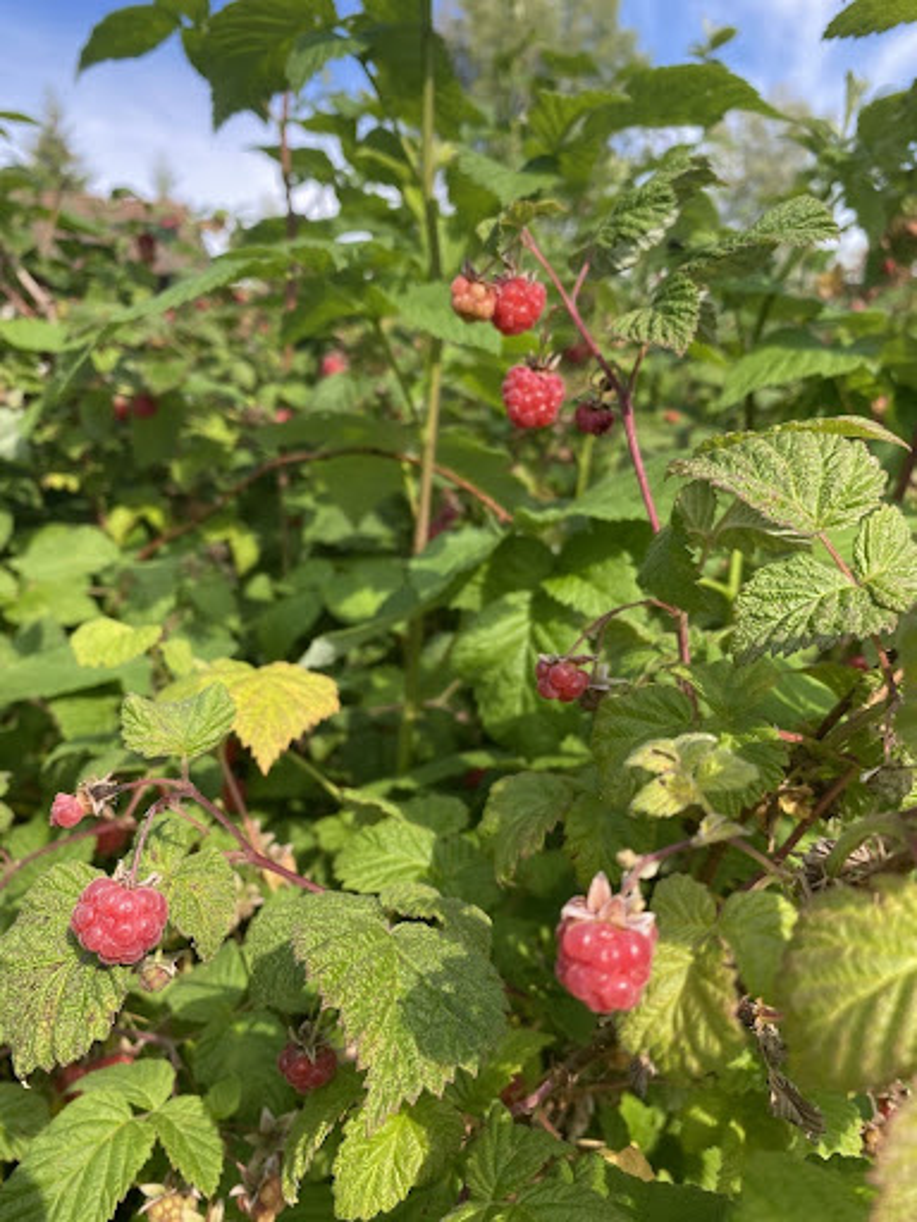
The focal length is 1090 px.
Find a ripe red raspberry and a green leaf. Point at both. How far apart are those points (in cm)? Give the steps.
Ripe red raspberry: at (605, 948), depth ≈ 17.4 cm
Green leaf: at (399, 996), depth ≈ 21.4 cm
Difference across the image ≈ 4.1 cm
Depth difference = 21.4 − 17.4 = 4.0 cm
Straight-line distance = √(difference across the image² + depth difference²) = √(4.1² + 4.0²) = 5.7 cm
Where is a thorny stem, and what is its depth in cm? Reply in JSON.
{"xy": [626, 411], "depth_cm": 26.8}
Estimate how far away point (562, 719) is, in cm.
35.2
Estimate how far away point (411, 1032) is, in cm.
21.0
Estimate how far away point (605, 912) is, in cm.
17.9
